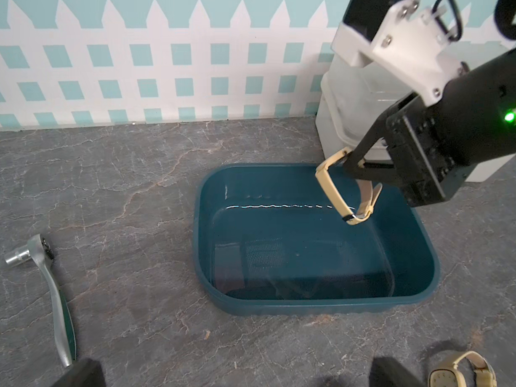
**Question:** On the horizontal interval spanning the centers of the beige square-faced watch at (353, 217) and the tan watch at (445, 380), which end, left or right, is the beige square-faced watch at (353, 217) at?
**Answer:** left

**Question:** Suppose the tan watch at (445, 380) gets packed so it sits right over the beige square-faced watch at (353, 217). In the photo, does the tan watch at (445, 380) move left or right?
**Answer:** left

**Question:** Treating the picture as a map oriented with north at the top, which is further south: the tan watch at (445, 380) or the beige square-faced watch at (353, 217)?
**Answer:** the tan watch

